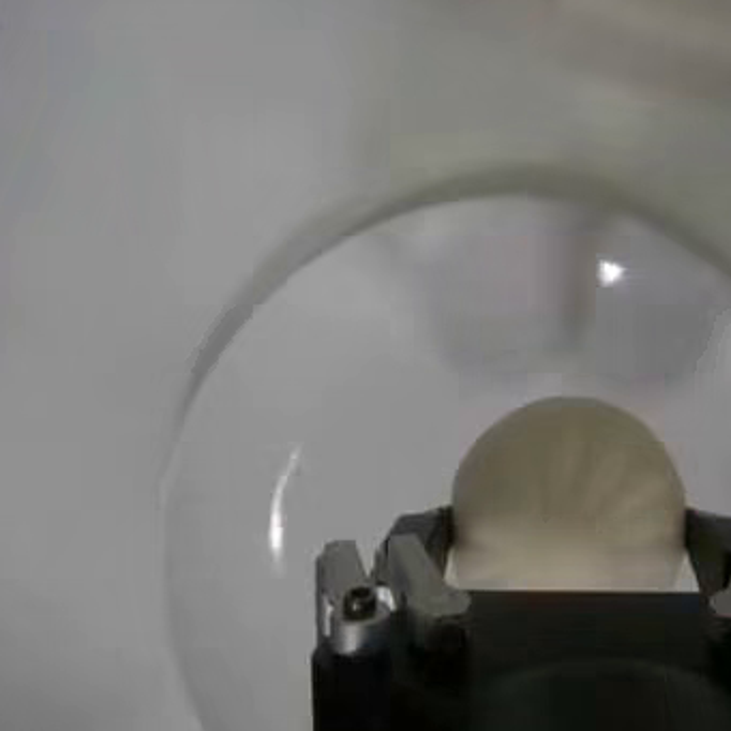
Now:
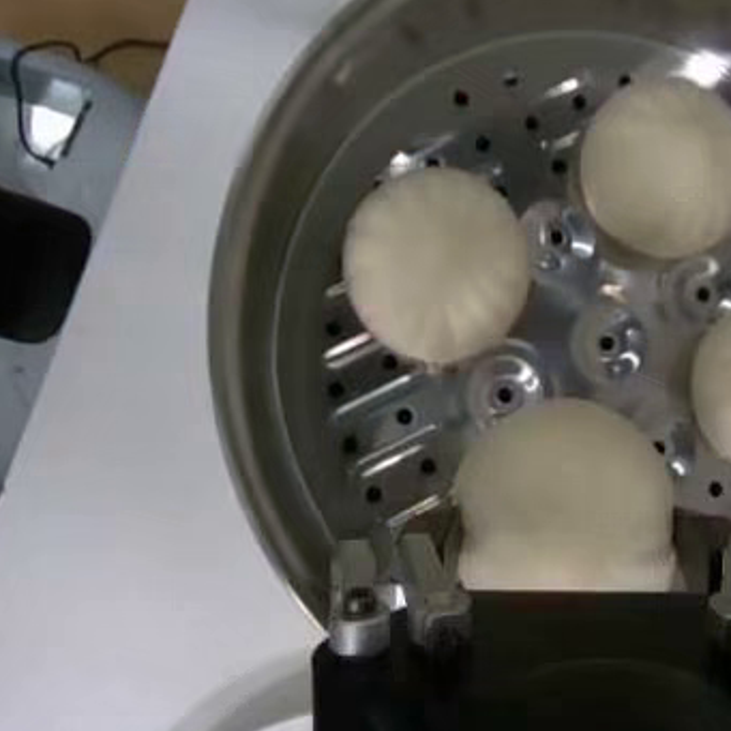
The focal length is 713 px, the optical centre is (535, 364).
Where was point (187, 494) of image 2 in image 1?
out of view
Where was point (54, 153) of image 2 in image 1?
out of view
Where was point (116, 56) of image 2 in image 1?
out of view
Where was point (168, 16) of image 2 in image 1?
out of view
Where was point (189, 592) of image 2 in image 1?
[243, 119]
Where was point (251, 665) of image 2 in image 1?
[337, 204]
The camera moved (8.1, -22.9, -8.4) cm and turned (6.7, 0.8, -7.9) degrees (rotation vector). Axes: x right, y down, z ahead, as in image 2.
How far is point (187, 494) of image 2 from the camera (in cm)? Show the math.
Same point in image 1: out of view, so can't triangulate
Depth ≈ 42.8 cm
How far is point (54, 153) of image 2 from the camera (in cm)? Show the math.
Same point in image 1: out of view, so can't triangulate
Depth ≈ 95.3 cm
